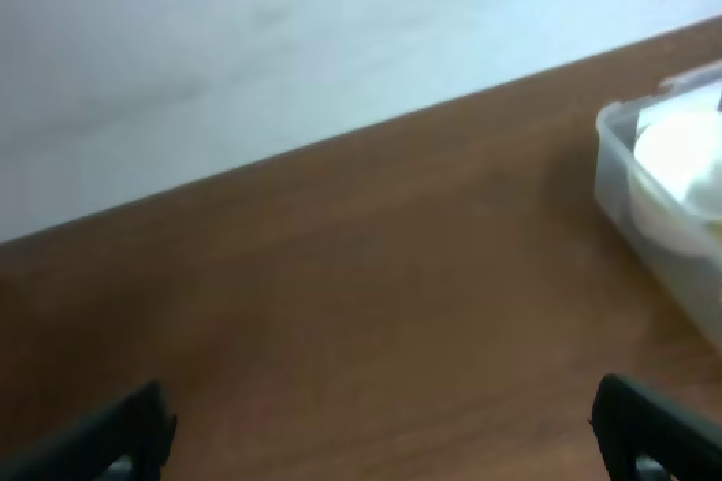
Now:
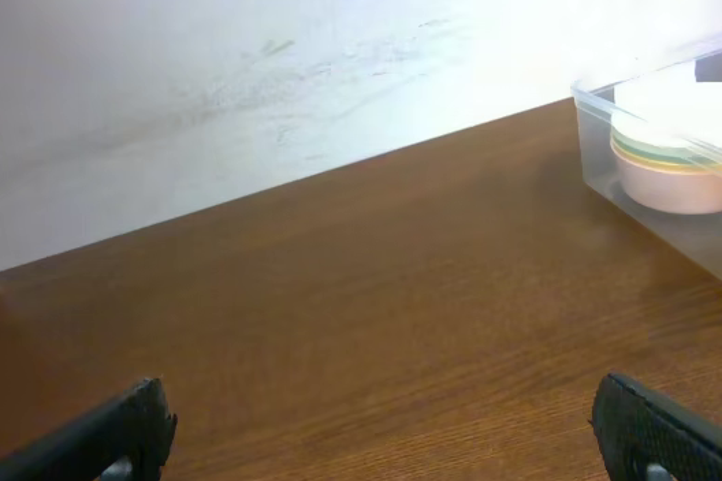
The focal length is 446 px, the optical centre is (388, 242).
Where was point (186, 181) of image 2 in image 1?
[179, 152]
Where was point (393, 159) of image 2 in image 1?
[397, 130]
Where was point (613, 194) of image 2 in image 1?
[619, 218]
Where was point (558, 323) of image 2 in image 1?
[562, 367]
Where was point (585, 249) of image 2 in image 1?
[590, 283]
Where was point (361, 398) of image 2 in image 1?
[393, 432]
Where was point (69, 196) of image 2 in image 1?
[55, 171]
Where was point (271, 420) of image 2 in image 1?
[316, 448]
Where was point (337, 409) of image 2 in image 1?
[373, 442]
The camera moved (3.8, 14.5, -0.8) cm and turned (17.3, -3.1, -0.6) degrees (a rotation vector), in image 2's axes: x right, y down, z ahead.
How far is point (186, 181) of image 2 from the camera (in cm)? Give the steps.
Match in image 1: (179, 152)
Lens distortion: small
Corrected for the turn = (179, 152) rotated by (-17.3, 3.1, 0.6) degrees = (211, 287)
Parallax in y = 287 - 181 = 106 px
Pixels from centre = 287 - 242 = 45 px
Depth = (focal length * move down - pixels from centre * move ahead) / parallax = (446 * 14.5 - 45 * (-0.8)) / 106 = (6467 - (-36)) / 106 = 6503 / 106 = 61.3 cm
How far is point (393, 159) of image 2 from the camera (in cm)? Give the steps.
Match in image 1: (397, 130)
Lens distortion: small
Corrected for the turn = (397, 130) rotated by (-17.3, 3.1, 0.6) degrees = (421, 267)
Parallax in y = 267 - 159 = 108 px
Pixels from centre = 267 - 242 = 25 px
Depth = (focal length * move down - pixels from centre * move ahead) / parallax = (446 * 14.5 - 25 * (-0.8)) / 108 = (6467 - (-20)) / 108 = 6487 / 108 = 60.1 cm
